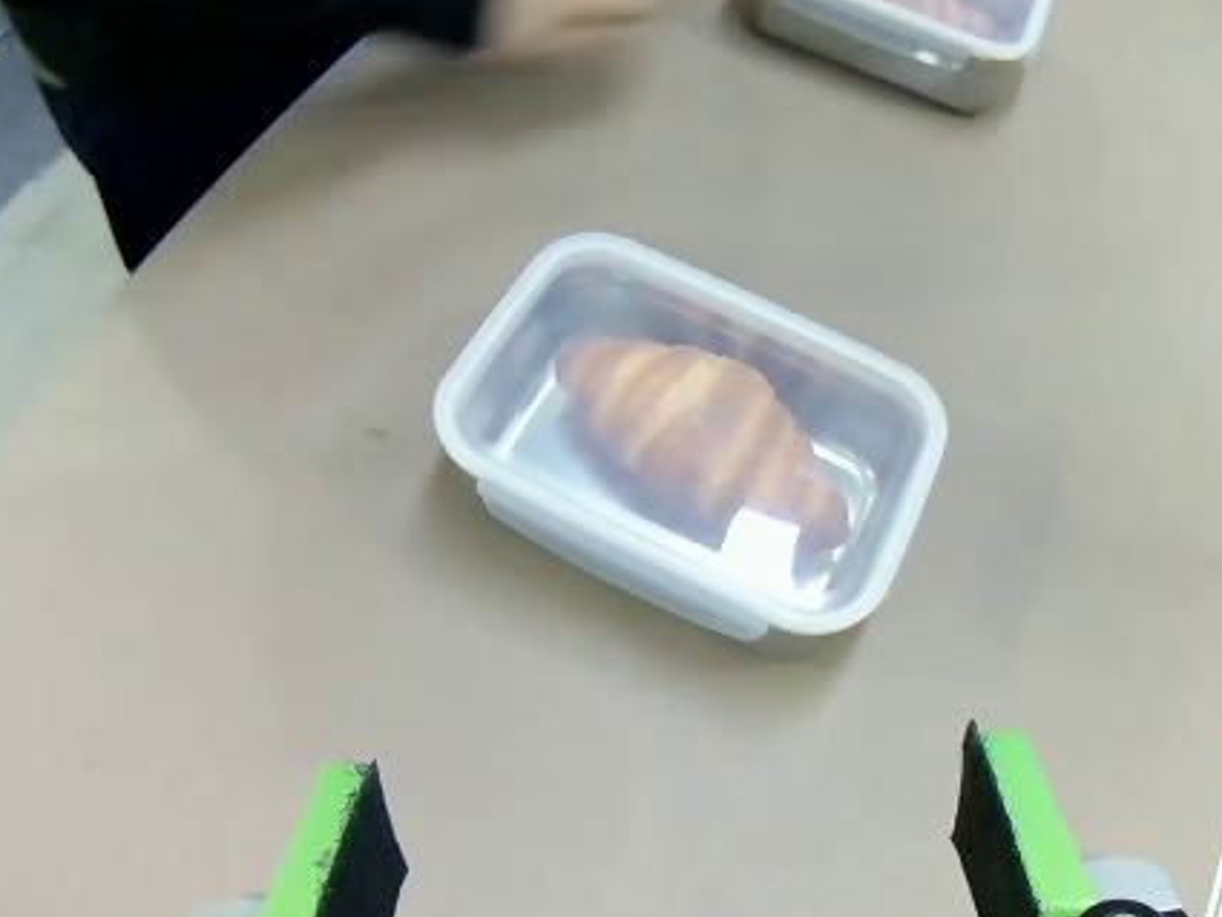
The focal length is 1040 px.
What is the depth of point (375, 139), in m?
0.548
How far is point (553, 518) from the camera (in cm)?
41.8
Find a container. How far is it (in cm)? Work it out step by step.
Pixel: (590, 444)
Endpoints: (470, 340), (906, 543)
Span in pixels = sqrt((906 - 470)**2 + (543 - 340)**2) = 481 px
Actual span ~ 20.5 cm
Depth = focal length * actual span / span in pixels = 1040 * 20.5 / 481 = 44.3 cm
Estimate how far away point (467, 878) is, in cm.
37.8
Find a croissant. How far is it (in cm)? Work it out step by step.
Pixel: (694, 424)
Endpoints: (642, 499), (769, 386)
Span in pixels = sqrt((769 - 642)**2 + (499 - 386)**2) = 170 px
Actual span ~ 8.0 cm
Depth = focal length * actual span / span in pixels = 1040 * 8.0 / 170 = 48.9 cm
